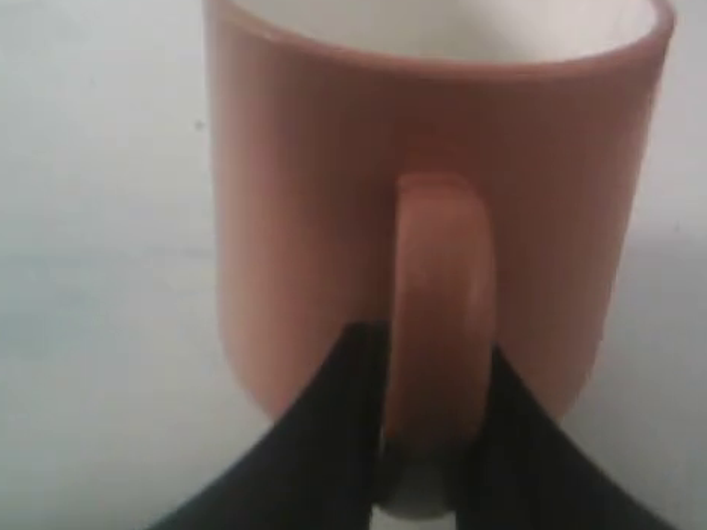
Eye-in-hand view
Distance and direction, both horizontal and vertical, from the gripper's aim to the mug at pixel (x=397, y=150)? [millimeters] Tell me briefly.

2 mm to the left and 40 mm up, roughly.

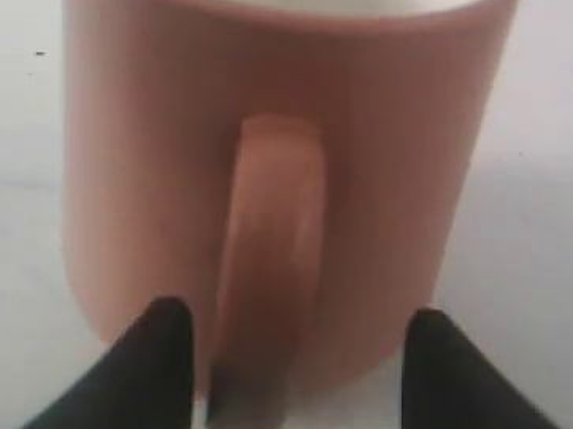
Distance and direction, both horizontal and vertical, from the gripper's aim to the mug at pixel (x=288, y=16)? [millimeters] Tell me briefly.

1 mm to the left and 53 mm up, roughly.

